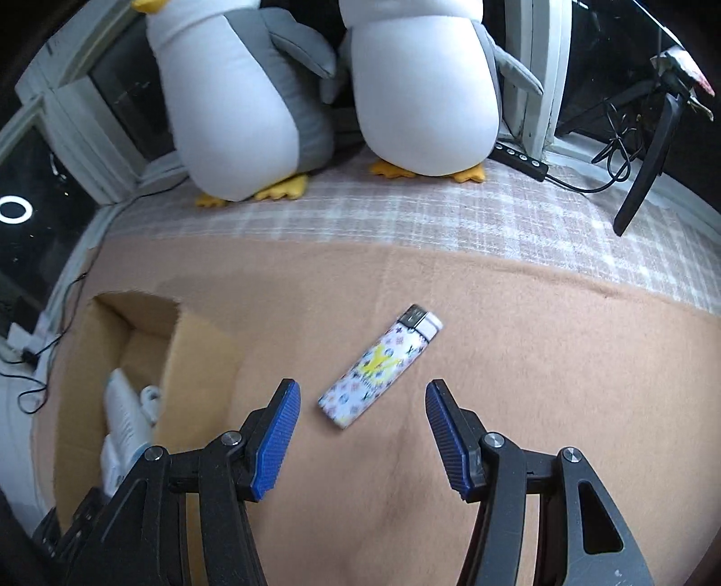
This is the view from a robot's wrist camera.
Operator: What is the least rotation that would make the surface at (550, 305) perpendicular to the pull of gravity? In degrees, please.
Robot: About 0°
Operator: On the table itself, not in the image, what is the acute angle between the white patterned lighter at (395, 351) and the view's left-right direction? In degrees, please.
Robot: About 44°
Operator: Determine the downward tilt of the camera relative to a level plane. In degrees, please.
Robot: About 58°
